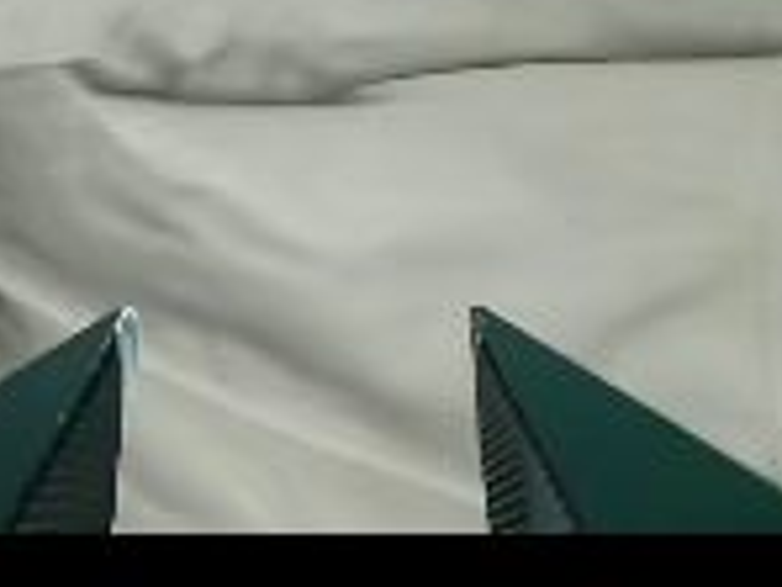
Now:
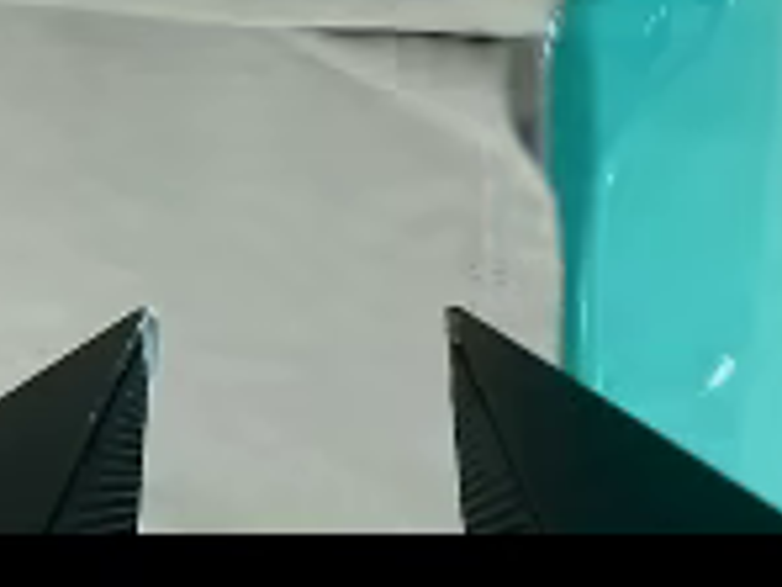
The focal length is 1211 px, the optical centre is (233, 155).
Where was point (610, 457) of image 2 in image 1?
on the gripper
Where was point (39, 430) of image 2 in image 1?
on the gripper
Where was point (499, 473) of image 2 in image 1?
on the gripper
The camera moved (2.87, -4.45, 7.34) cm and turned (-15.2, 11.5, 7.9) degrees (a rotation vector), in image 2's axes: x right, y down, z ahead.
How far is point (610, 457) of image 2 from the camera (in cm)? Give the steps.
Same point in image 1: it moves with the camera, so can't triangulate
Estimated depth: about 14.0 cm
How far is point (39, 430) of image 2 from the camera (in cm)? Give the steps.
Same point in image 1: it moves with the camera, so can't triangulate
Estimated depth: about 15.1 cm
